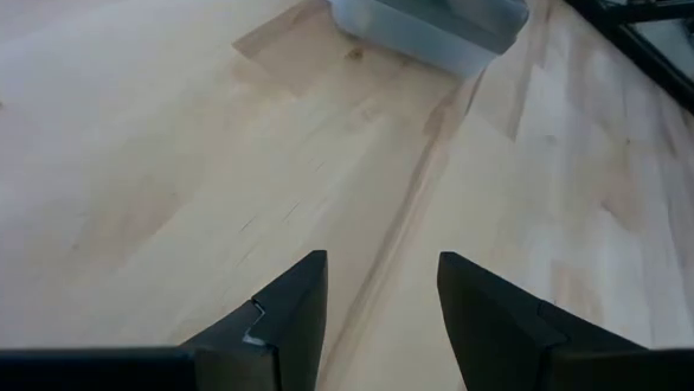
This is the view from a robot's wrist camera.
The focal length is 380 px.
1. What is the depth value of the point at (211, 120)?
Approximately 16.8 centimeters.
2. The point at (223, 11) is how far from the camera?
Somewhere near 20.5 centimeters.
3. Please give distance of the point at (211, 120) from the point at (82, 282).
approx 8.2 centimeters
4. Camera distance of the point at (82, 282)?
About 11.7 centimeters from the camera.
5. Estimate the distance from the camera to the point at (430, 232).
19.7 centimeters or so.
